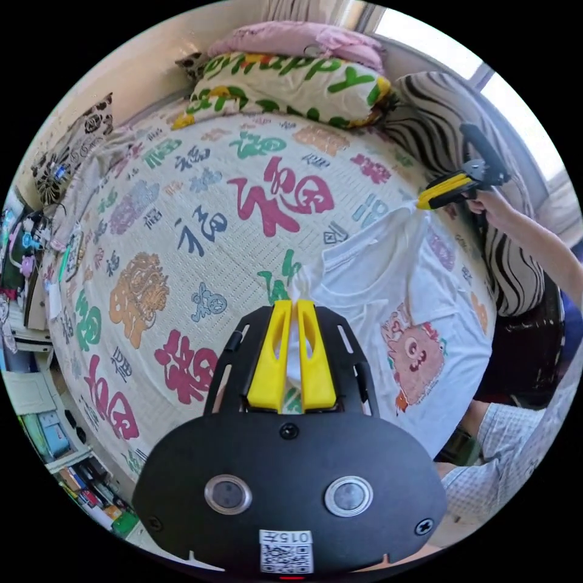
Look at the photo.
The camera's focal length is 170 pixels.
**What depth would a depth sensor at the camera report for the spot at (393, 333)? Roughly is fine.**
34 cm

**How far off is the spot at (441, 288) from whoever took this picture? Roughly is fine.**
39 cm

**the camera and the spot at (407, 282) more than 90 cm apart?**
no

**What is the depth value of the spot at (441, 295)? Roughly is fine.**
38 cm

